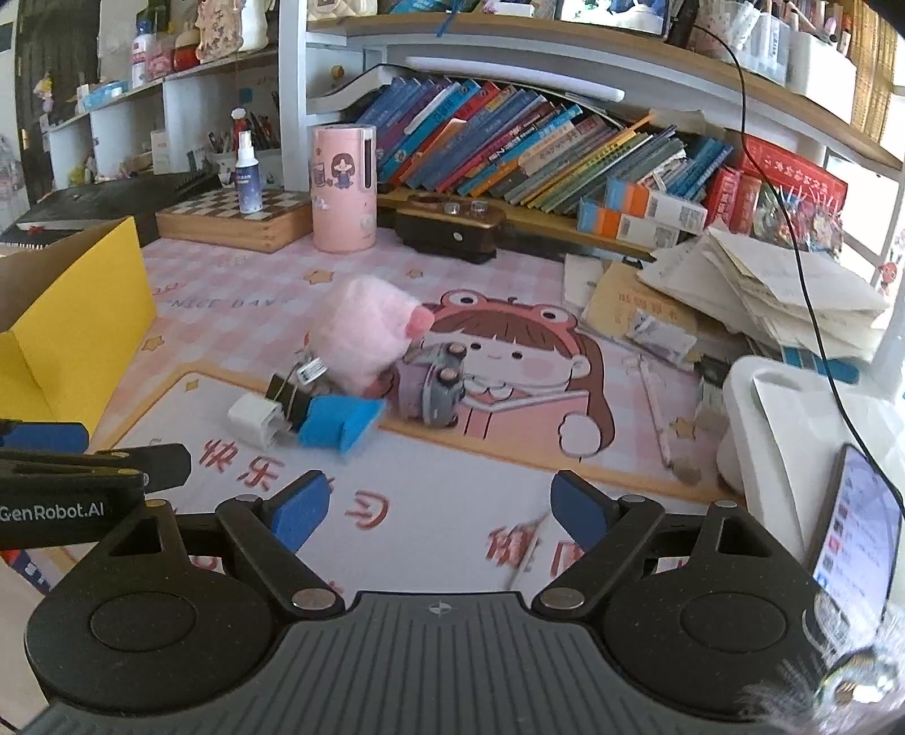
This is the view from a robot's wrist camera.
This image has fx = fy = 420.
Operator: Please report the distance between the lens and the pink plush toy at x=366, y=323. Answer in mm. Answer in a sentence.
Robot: The pink plush toy at x=366, y=323 appears at a camera distance of 270 millimetres.
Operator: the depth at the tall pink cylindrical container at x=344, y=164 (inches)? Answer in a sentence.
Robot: The tall pink cylindrical container at x=344, y=164 has a depth from the camera of 17.7 inches.
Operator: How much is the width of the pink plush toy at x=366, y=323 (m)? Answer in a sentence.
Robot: A grasp on the pink plush toy at x=366, y=323 requires a jaw opening of about 0.071 metres.
